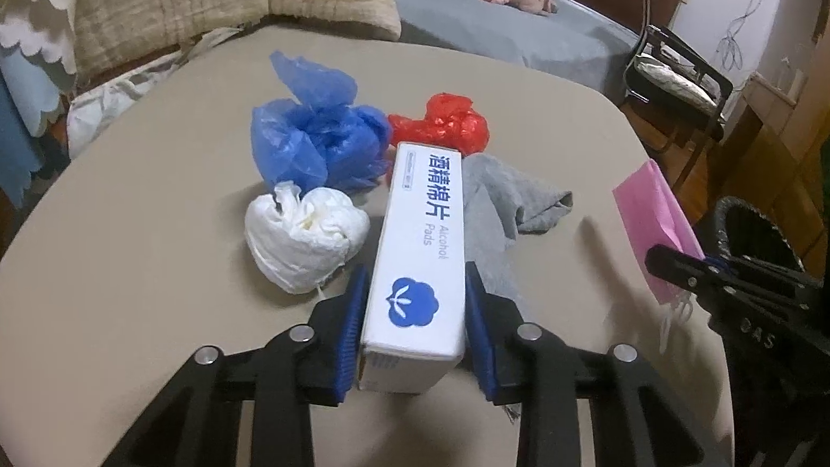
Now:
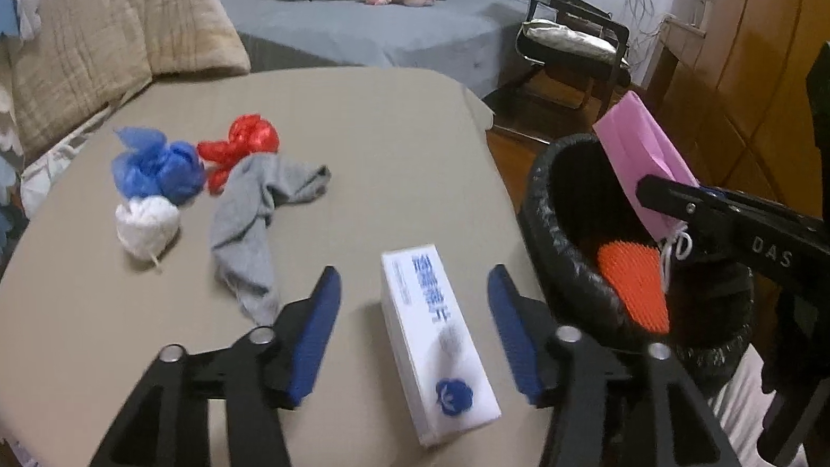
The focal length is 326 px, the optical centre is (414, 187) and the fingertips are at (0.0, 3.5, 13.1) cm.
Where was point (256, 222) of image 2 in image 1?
[503, 257]
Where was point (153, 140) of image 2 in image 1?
[341, 93]
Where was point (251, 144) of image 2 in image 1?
[463, 136]
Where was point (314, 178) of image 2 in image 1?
[553, 206]
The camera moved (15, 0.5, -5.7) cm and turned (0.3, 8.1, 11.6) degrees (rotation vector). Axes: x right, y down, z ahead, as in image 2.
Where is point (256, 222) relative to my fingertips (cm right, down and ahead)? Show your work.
Same point in image 1: (503, 257)
Lens distortion: too large to triangulate
Depth ≈ 22.4 cm
Right of the camera ≈ -11.9 cm
Down from the camera ≈ 2.6 cm
Offset = (right, down, depth) − fingertips = (-11.9, 2.6, 22.4) − (0.0, 3.5, 13.1) = (-11.9, -0.9, 9.3) cm
Would closing now pinch that exact spot? no
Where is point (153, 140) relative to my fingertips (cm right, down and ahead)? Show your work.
Same point in image 1: (341, 93)
Lens distortion: too large to triangulate
Depth ≈ 20.2 cm
Right of the camera ≈ -21.5 cm
Down from the camera ≈ -3.9 cm
Offset = (right, down, depth) − fingertips = (-21.5, -3.9, 20.2) − (0.0, 3.5, 13.1) = (-21.5, -7.4, 7.1) cm
Would closing now pinch that exact spot? no
